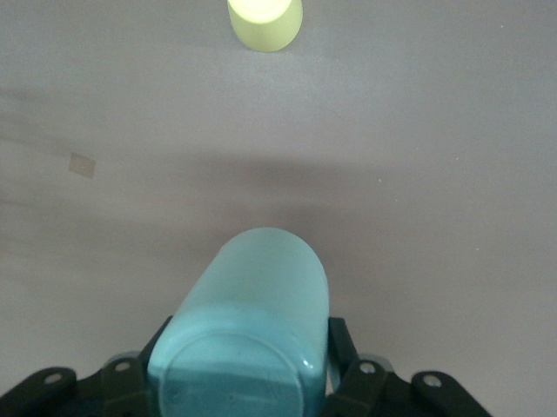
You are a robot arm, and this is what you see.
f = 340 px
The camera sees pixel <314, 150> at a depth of 0.386 m.
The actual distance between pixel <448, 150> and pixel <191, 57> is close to 0.304 m.
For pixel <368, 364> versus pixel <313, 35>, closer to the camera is pixel <368, 364>.
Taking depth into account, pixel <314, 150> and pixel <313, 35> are 0.121 m apart.
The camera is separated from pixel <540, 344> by 0.454 m.
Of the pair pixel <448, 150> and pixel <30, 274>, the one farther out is pixel <30, 274>.
